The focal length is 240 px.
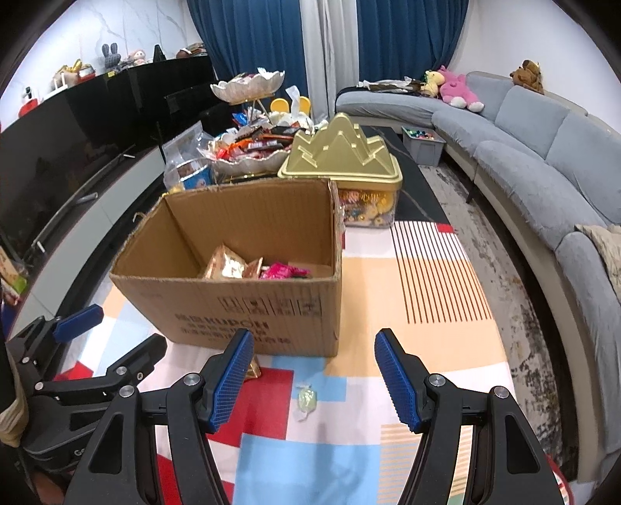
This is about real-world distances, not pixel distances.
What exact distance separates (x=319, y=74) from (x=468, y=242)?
6.982 ft

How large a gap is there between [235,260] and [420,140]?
153.2 centimetres

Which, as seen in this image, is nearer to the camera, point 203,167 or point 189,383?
point 189,383

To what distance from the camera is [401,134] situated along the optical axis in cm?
156.2

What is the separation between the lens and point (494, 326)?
26.5 centimetres

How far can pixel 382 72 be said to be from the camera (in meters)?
1.767

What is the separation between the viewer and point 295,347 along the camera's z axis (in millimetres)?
242

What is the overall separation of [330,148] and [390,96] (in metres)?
1.652

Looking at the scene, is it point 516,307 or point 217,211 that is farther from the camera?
point 516,307

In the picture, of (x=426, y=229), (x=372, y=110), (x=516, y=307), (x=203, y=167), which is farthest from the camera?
(x=372, y=110)

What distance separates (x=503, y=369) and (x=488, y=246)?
0.915 meters

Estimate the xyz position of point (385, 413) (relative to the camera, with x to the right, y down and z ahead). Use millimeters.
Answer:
(77, 158, 215)

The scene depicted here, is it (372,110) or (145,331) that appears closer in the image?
(145,331)

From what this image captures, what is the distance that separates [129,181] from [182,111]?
25.79 inches

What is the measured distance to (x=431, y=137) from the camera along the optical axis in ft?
4.621

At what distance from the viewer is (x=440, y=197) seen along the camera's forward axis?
1.179 meters

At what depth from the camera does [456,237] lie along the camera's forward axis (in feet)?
1.278

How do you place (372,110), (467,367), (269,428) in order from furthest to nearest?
(372,110) > (467,367) > (269,428)

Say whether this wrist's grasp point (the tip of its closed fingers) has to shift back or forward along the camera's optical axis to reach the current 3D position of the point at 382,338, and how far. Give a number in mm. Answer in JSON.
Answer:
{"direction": "back", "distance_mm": 20}

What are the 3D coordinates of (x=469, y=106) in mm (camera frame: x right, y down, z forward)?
(1307, -1353, 1352)

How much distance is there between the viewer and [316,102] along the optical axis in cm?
204.6

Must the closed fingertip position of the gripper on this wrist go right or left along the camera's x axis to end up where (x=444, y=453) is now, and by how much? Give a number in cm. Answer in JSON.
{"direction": "right", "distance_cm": 3.5}

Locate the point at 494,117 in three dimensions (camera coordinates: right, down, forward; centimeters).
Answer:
(145.3, -120.9, 122.5)

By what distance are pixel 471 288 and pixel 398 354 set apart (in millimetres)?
301

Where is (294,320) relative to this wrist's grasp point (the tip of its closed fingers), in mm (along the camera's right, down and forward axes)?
(-17, 7, 65)

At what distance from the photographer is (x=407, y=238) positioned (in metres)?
0.395

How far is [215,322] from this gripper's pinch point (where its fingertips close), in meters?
0.127
